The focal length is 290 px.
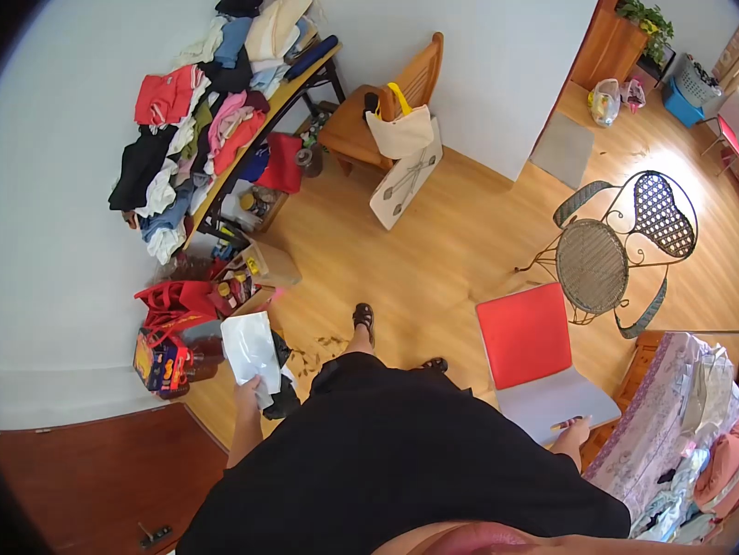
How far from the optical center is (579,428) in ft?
1.730

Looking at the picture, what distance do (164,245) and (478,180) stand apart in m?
1.611

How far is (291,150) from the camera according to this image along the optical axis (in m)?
1.679

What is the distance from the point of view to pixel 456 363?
4.667ft

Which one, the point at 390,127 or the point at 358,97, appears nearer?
the point at 390,127

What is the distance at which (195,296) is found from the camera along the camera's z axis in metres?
1.315

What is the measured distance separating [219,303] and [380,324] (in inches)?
36.32

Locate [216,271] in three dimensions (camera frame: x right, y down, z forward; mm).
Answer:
(-977, -34, 1634)

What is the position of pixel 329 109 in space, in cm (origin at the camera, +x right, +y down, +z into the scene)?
(-30.7, -119.1, 176.3)

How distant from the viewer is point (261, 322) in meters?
0.696

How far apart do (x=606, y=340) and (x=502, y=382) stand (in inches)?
37.48

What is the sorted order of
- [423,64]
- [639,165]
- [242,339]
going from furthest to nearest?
[639,165] → [423,64] → [242,339]

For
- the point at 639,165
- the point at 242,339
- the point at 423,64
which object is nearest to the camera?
the point at 242,339

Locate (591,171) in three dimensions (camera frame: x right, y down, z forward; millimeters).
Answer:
(1432, -701, 1347)

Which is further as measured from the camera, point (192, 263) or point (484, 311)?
point (192, 263)

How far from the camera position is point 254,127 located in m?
1.022

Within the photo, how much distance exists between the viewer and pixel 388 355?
1.465m

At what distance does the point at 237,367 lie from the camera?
2.102 feet

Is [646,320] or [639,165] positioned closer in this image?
[646,320]

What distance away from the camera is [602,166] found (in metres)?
1.333

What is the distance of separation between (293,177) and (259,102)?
73.1 centimetres

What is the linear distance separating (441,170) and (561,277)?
914mm

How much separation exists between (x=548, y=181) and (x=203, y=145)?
176.5cm
